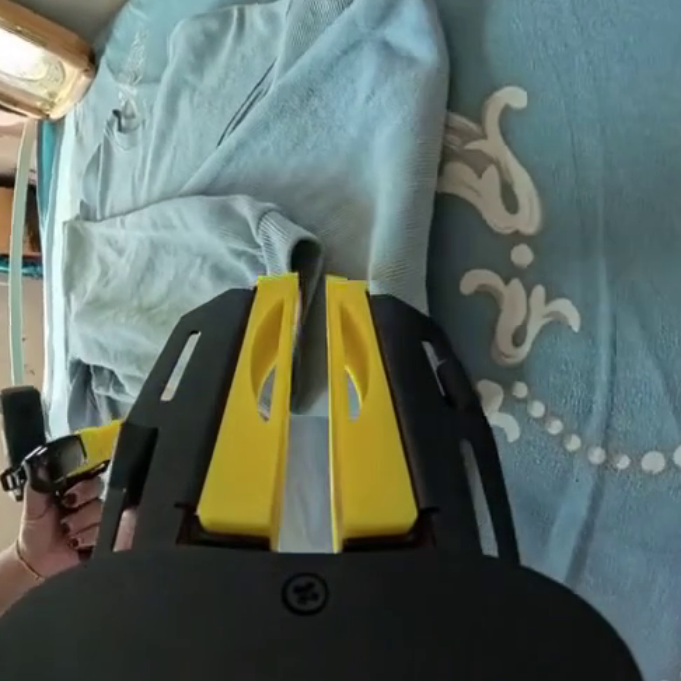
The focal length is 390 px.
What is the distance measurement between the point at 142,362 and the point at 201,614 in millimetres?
375

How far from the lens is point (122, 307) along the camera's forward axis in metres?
0.399

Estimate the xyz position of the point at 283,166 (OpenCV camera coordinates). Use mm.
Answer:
(-37, -116, 242)

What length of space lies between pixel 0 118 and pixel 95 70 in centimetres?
117.6

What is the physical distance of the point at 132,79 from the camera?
42.2cm

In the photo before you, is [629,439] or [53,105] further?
[53,105]

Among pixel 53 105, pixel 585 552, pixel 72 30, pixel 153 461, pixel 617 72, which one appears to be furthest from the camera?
pixel 53 105

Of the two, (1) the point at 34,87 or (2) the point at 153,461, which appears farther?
(1) the point at 34,87

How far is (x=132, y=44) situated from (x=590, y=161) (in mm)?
630

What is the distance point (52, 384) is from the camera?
2.714 ft

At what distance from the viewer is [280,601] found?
48 millimetres

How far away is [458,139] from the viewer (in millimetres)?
177

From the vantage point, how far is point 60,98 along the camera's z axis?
25.45 inches

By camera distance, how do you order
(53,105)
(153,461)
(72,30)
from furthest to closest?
(53,105) > (72,30) > (153,461)

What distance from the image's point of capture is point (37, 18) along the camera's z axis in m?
0.406

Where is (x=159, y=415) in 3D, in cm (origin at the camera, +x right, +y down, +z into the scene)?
(-3.7, 1.6, 7.5)

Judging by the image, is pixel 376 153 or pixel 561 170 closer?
pixel 561 170

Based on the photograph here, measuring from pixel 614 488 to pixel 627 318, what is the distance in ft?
0.247

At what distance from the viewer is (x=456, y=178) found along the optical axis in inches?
7.18

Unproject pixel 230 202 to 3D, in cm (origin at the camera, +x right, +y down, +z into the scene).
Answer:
(-8.0, -10.0, 26.7)

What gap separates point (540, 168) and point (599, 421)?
11.5cm

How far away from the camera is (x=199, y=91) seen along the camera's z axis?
30.4 cm

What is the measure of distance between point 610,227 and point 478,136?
0.076 metres
